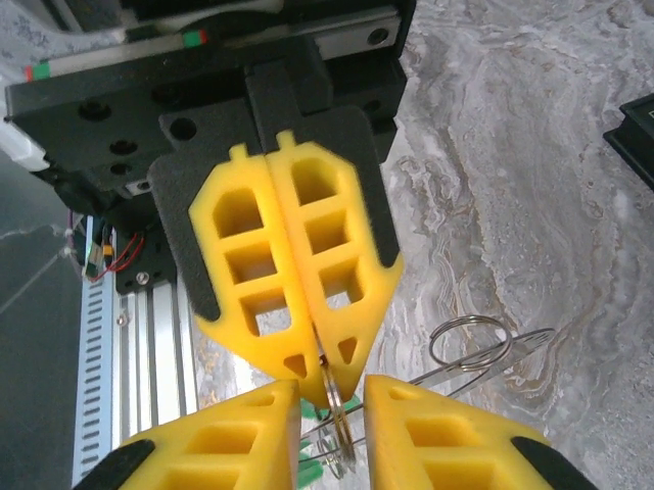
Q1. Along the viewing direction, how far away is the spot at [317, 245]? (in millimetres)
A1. 101 millimetres

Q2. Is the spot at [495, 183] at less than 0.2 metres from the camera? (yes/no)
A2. No

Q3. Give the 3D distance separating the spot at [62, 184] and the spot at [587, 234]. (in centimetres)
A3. 49.7 centimetres

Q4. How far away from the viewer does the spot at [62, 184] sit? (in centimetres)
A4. 36.8 centimetres

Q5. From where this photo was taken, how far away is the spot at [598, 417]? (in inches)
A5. 12.3 inches

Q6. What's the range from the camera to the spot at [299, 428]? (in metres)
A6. 0.091 metres

